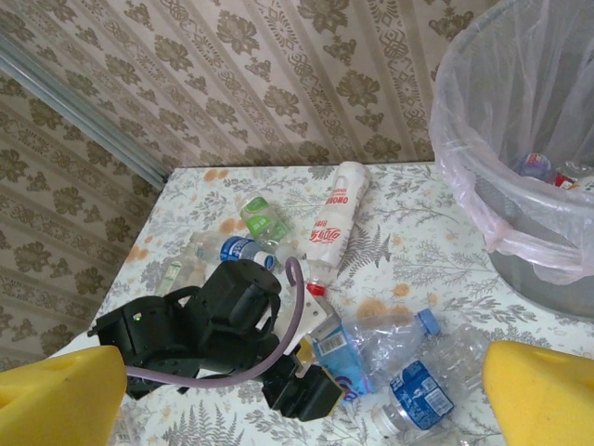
Query: I need to know whether the bin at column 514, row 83 is less than 32 inches from the hand's fingertips. (Y/N)
Result: Y.
